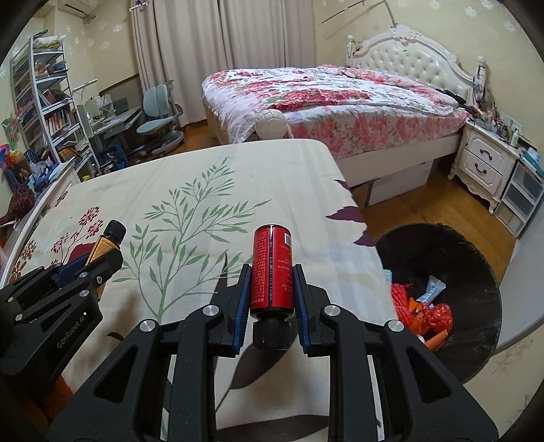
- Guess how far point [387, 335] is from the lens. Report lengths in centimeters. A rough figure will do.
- ~6 centimeters
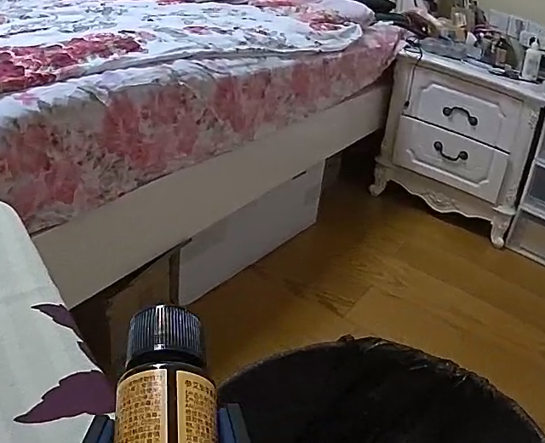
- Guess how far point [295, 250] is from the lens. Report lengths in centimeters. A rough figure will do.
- ~153 centimeters
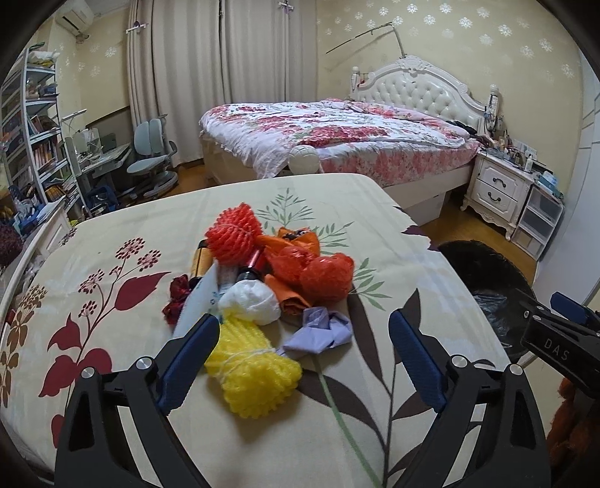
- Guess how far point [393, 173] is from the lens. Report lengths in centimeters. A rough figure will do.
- ~91 centimeters
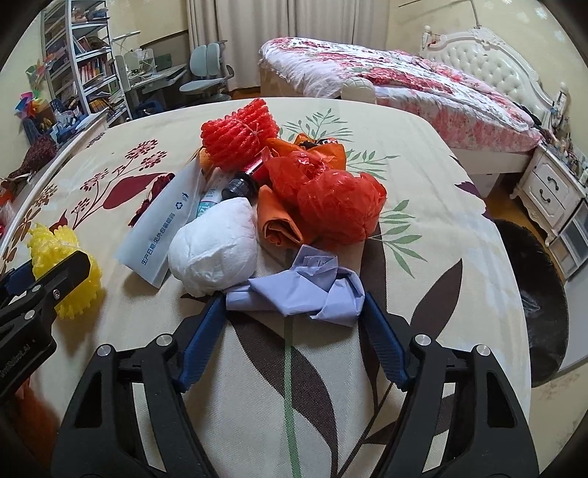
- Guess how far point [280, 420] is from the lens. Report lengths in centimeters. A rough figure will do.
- ~8 centimeters
